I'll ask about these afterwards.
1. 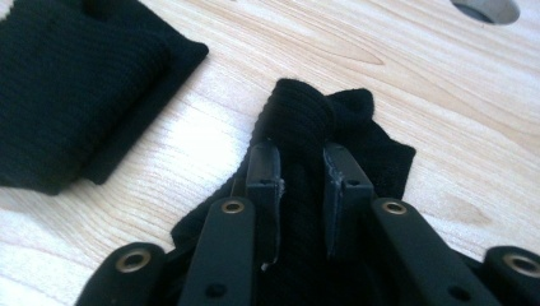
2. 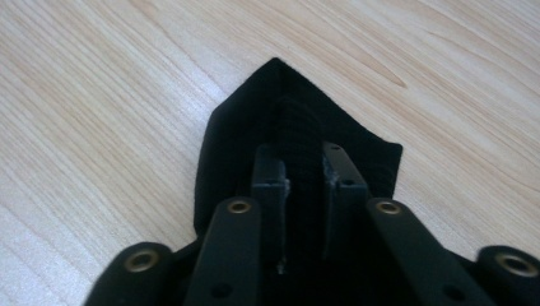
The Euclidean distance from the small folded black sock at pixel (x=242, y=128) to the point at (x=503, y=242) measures 12.5 centimetres.
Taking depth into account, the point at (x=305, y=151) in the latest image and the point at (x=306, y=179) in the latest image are 0.9 centimetres apart.
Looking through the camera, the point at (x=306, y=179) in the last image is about 8.4 centimetres away.
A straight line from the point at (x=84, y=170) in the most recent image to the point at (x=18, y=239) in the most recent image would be 3.0 centimetres long.
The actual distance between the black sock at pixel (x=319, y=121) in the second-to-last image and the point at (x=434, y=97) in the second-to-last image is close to 9.0 centimetres.
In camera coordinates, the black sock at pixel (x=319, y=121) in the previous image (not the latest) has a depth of 9.7 centimetres.
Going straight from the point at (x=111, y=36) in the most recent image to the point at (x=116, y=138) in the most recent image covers 5.4 centimetres.
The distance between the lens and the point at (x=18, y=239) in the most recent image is 9.5 centimetres.
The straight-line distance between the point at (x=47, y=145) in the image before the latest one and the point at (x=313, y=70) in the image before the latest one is 12.1 centimetres.
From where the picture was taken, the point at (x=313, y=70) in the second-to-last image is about 14.9 centimetres away.
